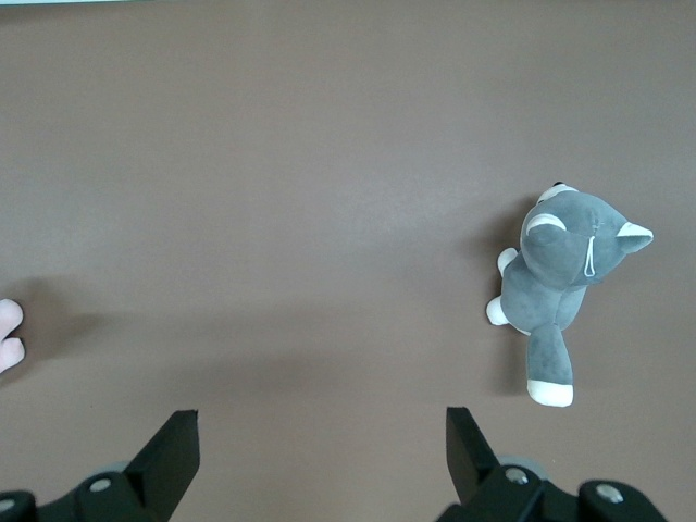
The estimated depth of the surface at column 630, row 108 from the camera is 60.5 cm.
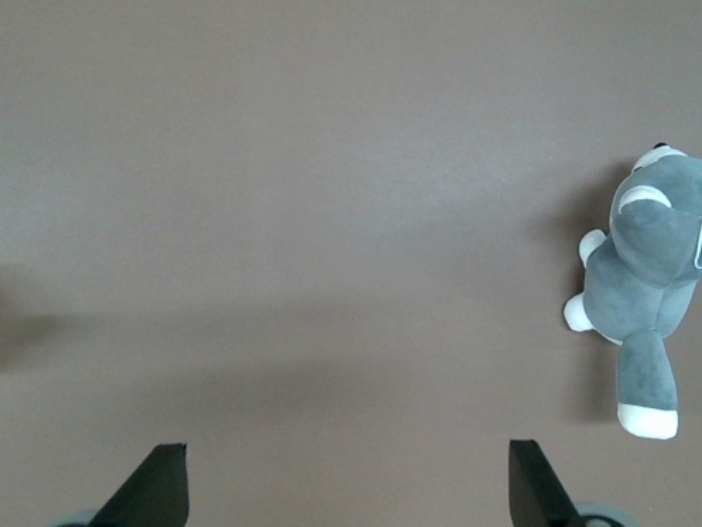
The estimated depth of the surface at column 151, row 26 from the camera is 59.4 cm.
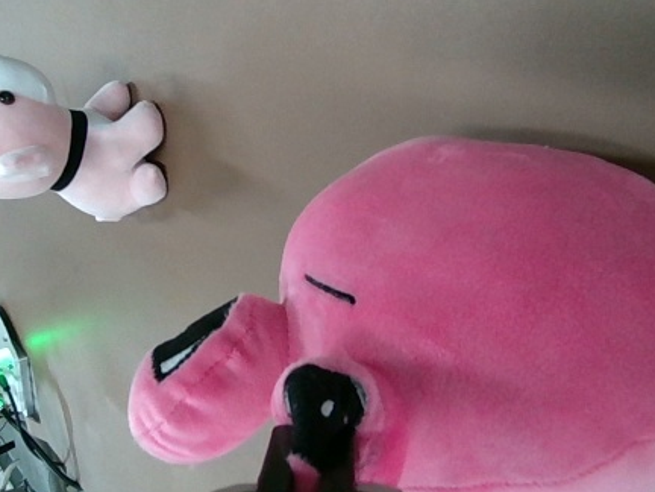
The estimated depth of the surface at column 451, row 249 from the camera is 18.6 cm.
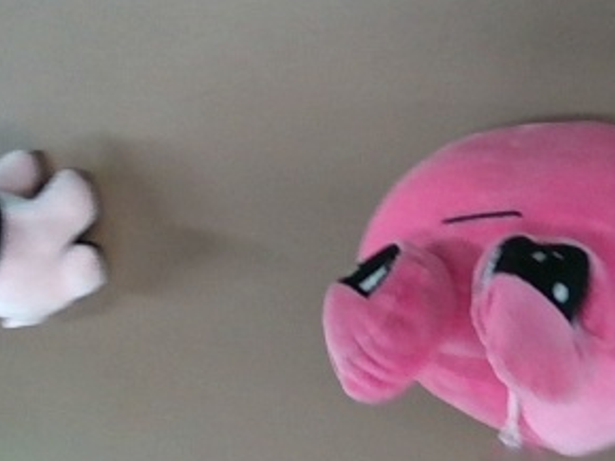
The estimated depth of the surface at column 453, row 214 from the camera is 30.4 cm.
